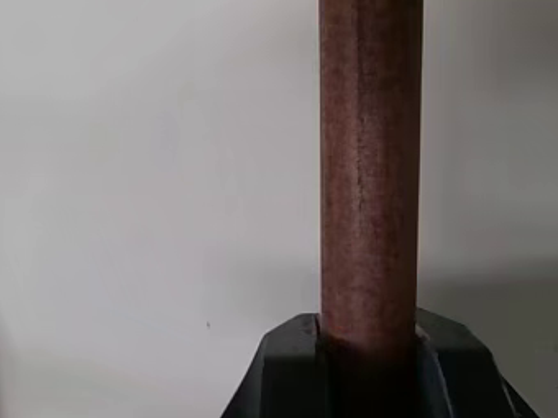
What is the direct line distance between point x=384, y=359 and point x=412, y=179, in inches?
=> 0.8
which one closer to camera, point x=384, y=359 or point x=530, y=112?
=> point x=384, y=359
Does point x=325, y=238 fall at a range of less than 4in from the camera? True or false?
=> True
Can you tell if point x=412, y=179 is more than 4.1in away from the camera? True or false?
=> False
How far into the scene is point x=496, y=274, counting from the camera, in inches?
=> 4.4
